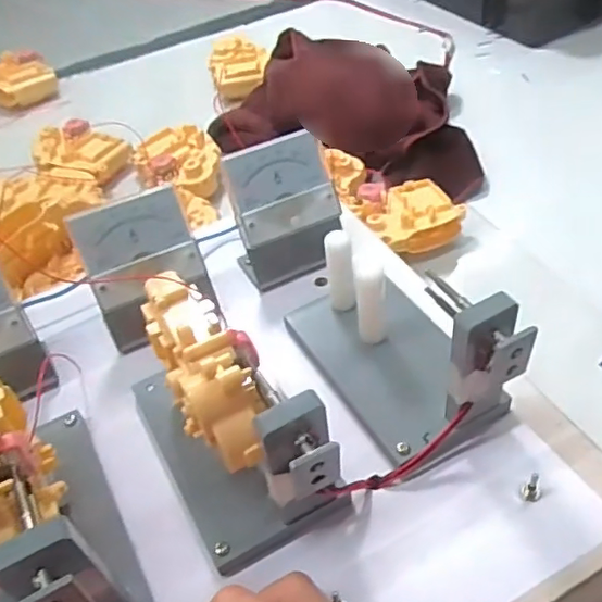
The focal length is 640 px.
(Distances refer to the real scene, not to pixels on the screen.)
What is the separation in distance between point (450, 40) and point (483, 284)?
1.297ft

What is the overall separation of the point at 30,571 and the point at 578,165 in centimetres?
53.2

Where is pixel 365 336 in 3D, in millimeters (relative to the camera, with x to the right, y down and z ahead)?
(36, 20, 351)

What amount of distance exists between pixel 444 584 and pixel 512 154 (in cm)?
42.8

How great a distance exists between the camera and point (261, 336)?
1.242 feet

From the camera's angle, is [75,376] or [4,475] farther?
[75,376]

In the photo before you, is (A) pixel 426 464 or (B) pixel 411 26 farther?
(B) pixel 411 26

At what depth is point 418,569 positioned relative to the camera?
27.5 centimetres

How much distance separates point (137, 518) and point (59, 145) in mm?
431

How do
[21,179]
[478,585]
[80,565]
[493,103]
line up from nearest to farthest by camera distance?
[80,565], [478,585], [21,179], [493,103]

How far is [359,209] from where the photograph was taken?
0.499m

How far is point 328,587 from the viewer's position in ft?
0.881

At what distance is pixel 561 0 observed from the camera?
71.3cm

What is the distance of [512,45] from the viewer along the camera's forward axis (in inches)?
29.11

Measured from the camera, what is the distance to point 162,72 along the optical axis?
0.724m

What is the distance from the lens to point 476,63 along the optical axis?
71.7cm

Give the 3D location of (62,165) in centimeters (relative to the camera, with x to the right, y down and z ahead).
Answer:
(-21.8, -12.3, 59.9)

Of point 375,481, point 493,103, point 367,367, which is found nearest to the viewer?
point 375,481

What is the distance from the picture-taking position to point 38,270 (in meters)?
0.503

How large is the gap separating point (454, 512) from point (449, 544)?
16mm

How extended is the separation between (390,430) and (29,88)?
0.632 m

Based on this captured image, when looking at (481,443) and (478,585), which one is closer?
(478,585)

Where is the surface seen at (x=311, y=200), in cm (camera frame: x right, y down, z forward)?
(0.6, -6.1, 39.5)
